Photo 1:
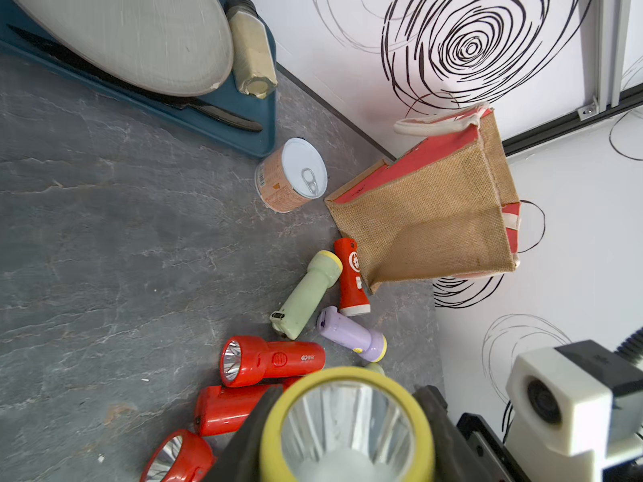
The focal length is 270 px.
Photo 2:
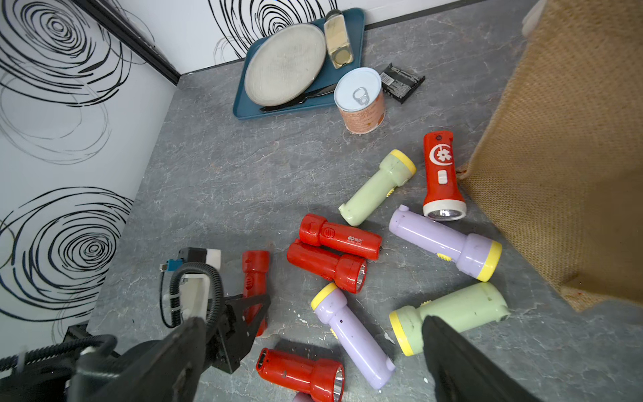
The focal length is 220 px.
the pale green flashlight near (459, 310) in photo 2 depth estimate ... 24.8 cm.
